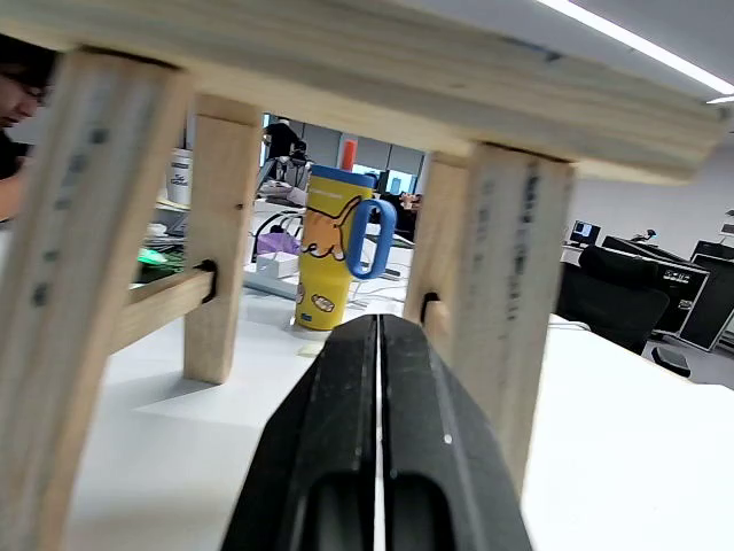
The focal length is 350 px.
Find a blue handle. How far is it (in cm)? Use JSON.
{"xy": [358, 235], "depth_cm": 42.7}
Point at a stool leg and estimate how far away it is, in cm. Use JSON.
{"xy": [493, 211], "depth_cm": 11.7}
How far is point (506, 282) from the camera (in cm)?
12.3
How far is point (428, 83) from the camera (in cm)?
9.3
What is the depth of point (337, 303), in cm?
46.5
